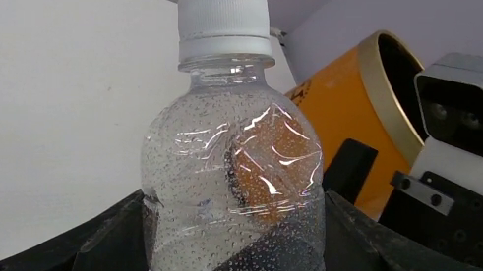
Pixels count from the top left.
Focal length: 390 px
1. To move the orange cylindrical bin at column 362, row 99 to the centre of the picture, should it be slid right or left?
left
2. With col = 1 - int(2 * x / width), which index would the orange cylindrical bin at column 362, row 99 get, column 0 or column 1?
column 0
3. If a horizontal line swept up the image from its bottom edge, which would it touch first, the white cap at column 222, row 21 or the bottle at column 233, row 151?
the bottle
